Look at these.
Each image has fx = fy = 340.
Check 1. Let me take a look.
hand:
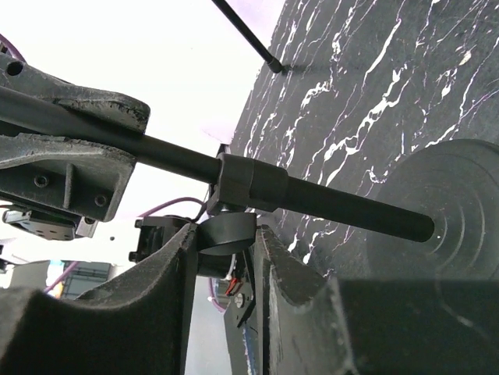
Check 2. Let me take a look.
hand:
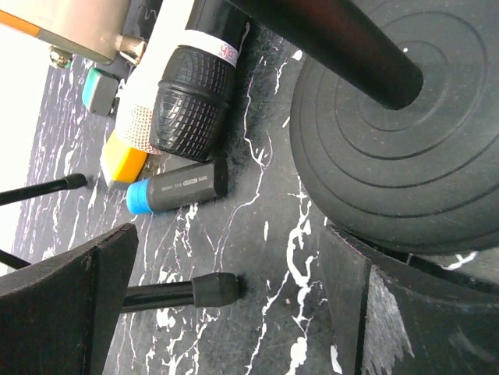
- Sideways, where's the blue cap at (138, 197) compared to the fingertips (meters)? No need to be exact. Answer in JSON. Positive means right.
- {"right_m": -0.07}
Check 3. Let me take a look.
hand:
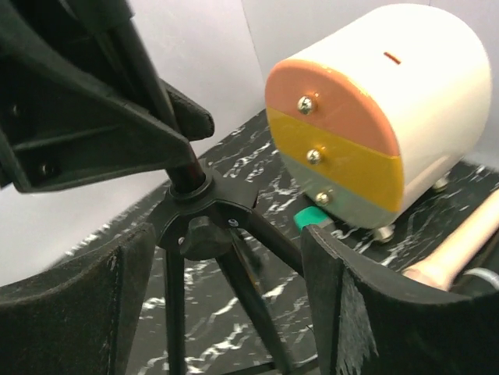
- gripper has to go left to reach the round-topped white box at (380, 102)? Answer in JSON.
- {"result": false}
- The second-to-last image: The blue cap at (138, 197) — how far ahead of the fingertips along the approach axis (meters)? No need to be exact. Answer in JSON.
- {"result_m": 0.08}
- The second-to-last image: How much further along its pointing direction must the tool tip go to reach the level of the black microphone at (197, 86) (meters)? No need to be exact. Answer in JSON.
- {"result_m": 0.08}
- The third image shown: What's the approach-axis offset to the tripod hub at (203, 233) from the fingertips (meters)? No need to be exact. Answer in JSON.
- {"result_m": 0.01}
